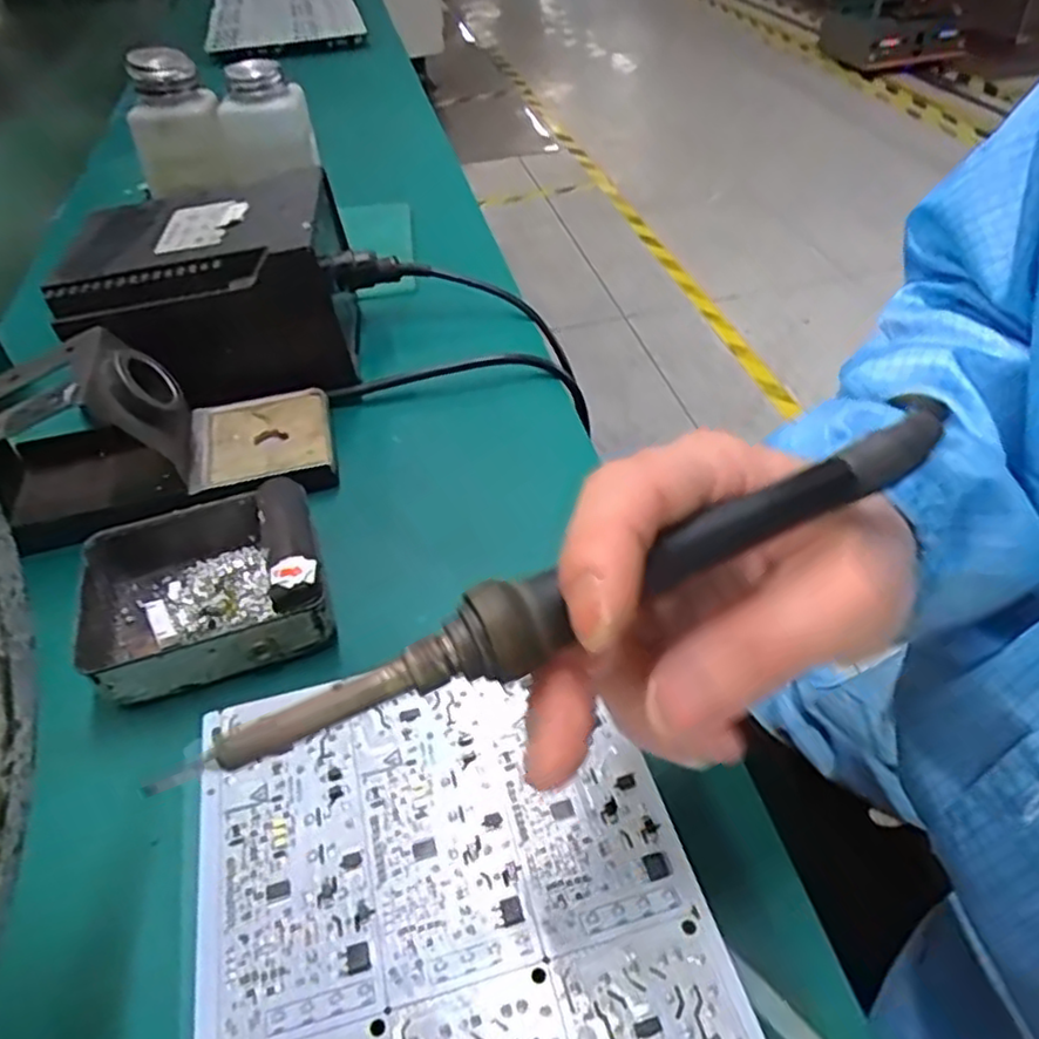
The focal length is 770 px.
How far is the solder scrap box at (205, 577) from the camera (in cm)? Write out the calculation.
Edges: (75, 638), (322, 564)
True size ≈ 10.6 cm
Size in the image = √((322 - 75)² + (638 - 564)²) = 258 px
Depth = focal length · true size / size in the image = 770 · 10.6 / 258 = 31.6 cm
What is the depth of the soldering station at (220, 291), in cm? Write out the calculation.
Edges: (42, 295), (340, 240)
True size ≈ 17.1 cm
Size in the image = √((340 - 42)² + (295 - 240)²) = 303 px
Depth = focal length · true size / size in the image = 770 · 17.1 / 303 = 43.5 cm
